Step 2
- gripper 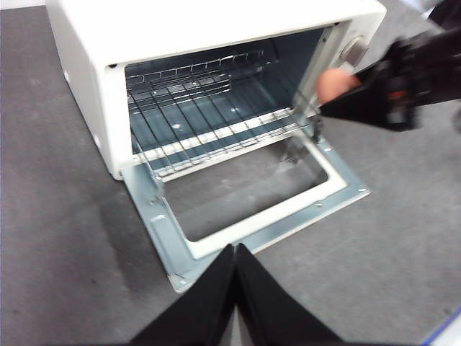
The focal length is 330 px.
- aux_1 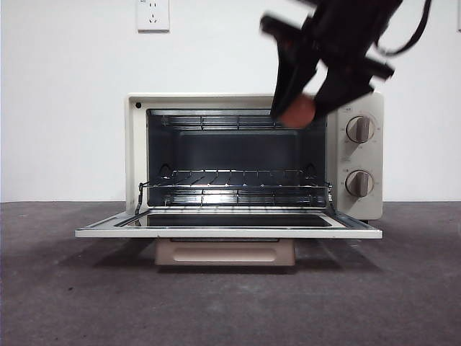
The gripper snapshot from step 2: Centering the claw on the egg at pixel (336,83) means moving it 4.4 in to the right and 1.4 in up.
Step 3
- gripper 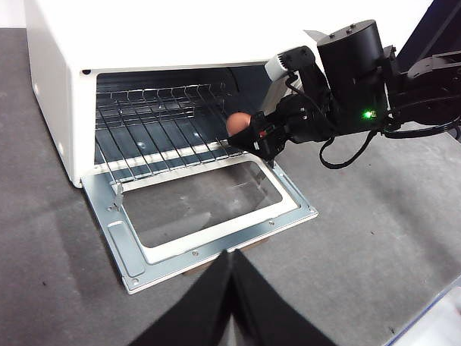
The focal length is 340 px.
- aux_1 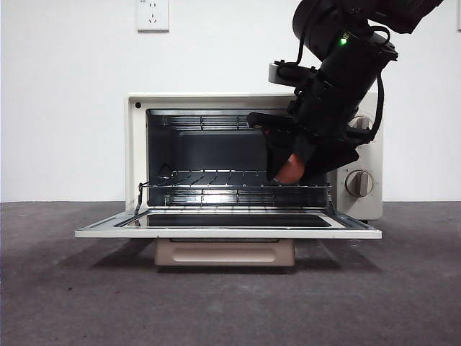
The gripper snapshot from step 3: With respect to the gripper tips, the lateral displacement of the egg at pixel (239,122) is 0.4 in to the right.
